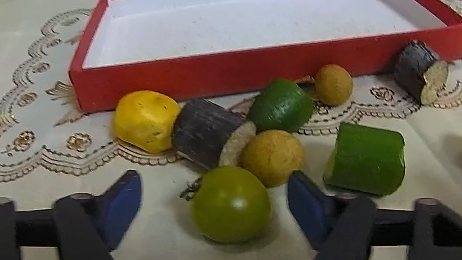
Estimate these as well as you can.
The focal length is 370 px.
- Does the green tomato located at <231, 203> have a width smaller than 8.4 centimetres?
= yes
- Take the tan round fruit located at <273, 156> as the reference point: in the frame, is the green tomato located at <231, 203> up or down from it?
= down
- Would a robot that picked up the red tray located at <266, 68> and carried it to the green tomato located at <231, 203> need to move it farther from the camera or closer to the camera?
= closer
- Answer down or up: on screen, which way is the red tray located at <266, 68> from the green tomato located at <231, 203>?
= up
